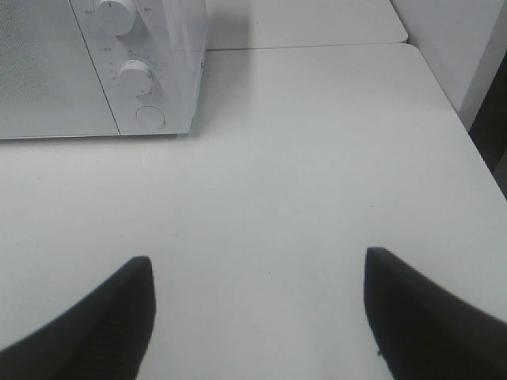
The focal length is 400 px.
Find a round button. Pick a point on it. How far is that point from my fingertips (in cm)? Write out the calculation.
Where the fingertips would meet: pixel (254, 278), depth ~ 12.0 cm
Round button: pixel (150, 116), depth ~ 49.3 cm
Forward = object depth - fingertip depth = 49.3 - 12.0 = 37.3 cm
Right of the fingertips ~ -12.8 cm
Down from the fingertips ~ -10.4 cm
Straight-line distance = sqrt(forward**2 + right**2 + down**2) = sqrt(37.3**2 + (-12.8)**2 + (-10.4)**2) = 40.8 cm
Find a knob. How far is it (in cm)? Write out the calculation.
Pixel: (116, 15)
Edges: (98, 17), (135, 17)
Size in the image = 135 - 98 = 37 px
True size ~ 3.5 cm
Depth = focal length * true size / size in the image = 400 * 3.5 / 37 = 37.8 cm
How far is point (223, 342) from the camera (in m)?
0.341
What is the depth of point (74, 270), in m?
0.388
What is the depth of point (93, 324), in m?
0.080
